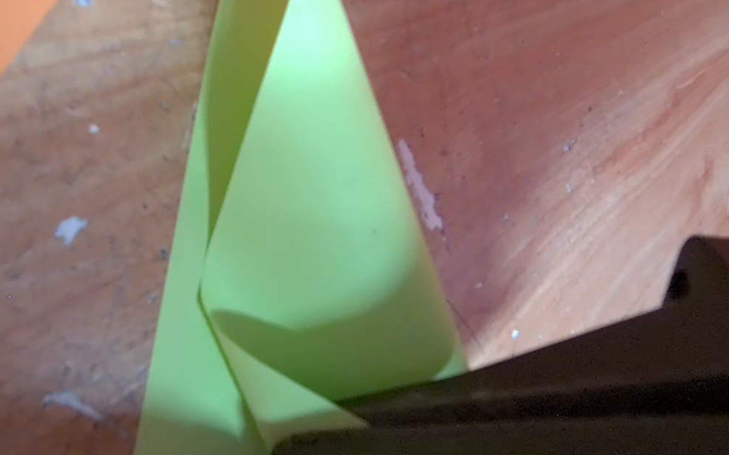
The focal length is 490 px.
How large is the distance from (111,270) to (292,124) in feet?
0.142

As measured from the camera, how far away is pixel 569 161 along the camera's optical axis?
0.692 feet

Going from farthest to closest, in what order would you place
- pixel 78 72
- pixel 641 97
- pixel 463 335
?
pixel 641 97
pixel 463 335
pixel 78 72

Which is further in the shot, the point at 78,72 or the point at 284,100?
the point at 284,100

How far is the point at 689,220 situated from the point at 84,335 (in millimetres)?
342

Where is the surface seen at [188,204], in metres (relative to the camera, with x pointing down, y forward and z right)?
(-0.004, 0.085, -0.032)

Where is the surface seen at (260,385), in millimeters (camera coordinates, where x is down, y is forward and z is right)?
(29, 93, -20)

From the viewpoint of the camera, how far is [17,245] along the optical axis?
0.063m

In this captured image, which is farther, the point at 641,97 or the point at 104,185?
the point at 641,97

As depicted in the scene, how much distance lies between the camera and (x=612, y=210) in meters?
0.245

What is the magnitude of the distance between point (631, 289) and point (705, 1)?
0.201 m

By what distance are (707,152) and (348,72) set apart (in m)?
0.331

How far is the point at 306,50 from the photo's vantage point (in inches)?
3.79

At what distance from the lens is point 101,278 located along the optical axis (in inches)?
2.86

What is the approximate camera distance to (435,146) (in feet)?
0.474

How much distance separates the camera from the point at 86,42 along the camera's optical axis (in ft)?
0.232

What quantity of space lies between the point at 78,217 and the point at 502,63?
0.142m

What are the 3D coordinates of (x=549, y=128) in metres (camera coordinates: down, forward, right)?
(-0.033, 0.197, 0.063)

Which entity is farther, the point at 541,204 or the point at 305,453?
the point at 541,204

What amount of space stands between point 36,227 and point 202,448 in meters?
0.048

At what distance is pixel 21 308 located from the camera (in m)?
0.063

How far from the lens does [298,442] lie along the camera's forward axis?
91 millimetres

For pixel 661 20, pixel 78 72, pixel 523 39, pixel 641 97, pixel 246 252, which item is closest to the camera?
pixel 78 72
